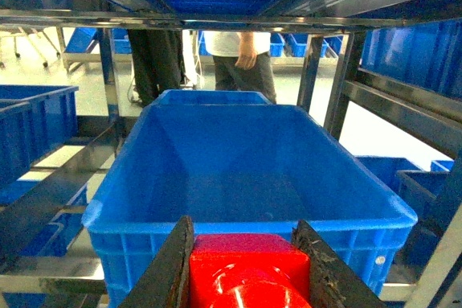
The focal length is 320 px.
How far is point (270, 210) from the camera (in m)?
0.624
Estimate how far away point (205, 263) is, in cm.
7.8
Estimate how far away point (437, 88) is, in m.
0.729
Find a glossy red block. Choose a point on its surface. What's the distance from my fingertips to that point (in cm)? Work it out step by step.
Where the fingertips would meet: pixel (238, 232), depth ≈ 10.1 cm
Glossy red block: pixel (249, 281), depth ≈ 7.2 cm
Ahead = object depth - fingertip depth = 7.2 - 10.1 = -2.9 cm
Right of the fingertips ≈ 0.0 cm
Down from the fingertips ≈ 0.5 cm
Total distance = √(ahead² + right² + down²) = √((-2.9)² + 0.0² + 0.5²) = 2.9 cm
